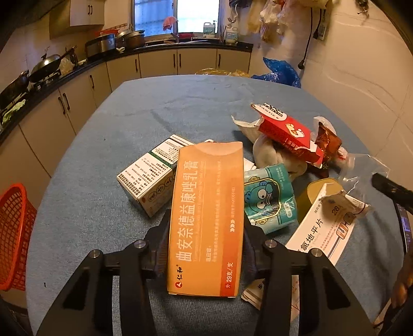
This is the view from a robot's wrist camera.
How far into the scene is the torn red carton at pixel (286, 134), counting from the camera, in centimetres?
13.0

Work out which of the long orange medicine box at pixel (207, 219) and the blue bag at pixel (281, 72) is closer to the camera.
long orange medicine box

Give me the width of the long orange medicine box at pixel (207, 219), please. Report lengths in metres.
0.045

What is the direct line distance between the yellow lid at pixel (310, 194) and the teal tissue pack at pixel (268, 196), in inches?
1.9

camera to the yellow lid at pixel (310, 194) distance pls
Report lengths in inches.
4.9

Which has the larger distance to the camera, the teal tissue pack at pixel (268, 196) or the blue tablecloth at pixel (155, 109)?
blue tablecloth

